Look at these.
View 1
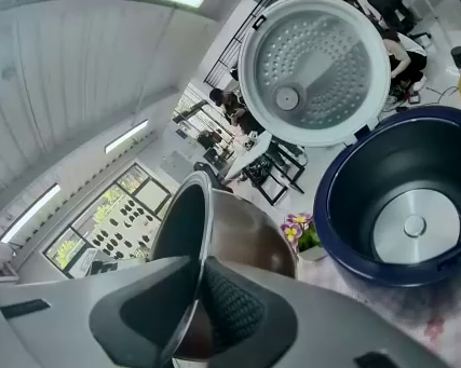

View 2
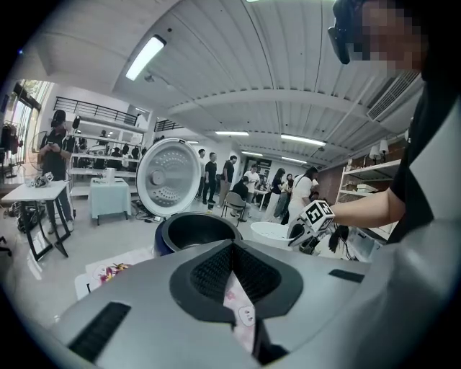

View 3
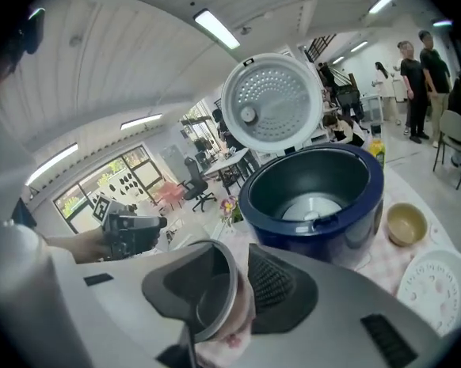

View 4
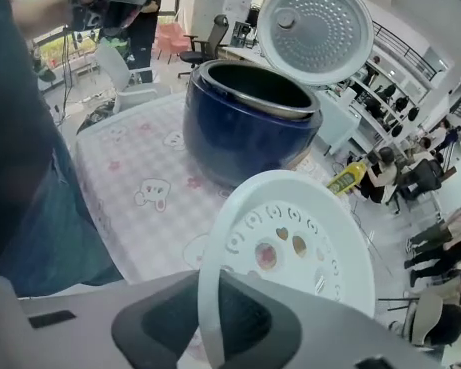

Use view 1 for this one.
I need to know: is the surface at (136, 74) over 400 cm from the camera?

No.

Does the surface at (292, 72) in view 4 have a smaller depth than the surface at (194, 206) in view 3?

Yes.

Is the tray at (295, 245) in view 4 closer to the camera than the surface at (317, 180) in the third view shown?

Yes.

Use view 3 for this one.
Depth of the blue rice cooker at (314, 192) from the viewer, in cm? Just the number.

28

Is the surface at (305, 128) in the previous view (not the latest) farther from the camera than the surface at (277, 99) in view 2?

No.

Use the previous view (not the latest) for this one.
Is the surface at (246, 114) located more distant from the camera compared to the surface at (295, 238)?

Yes.

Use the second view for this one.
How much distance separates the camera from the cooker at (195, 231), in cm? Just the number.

40

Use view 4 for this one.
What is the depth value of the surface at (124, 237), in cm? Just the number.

25

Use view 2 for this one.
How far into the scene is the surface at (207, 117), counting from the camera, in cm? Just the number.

322

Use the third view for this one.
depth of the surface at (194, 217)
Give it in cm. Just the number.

259

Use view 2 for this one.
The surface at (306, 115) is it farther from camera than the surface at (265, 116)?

No.

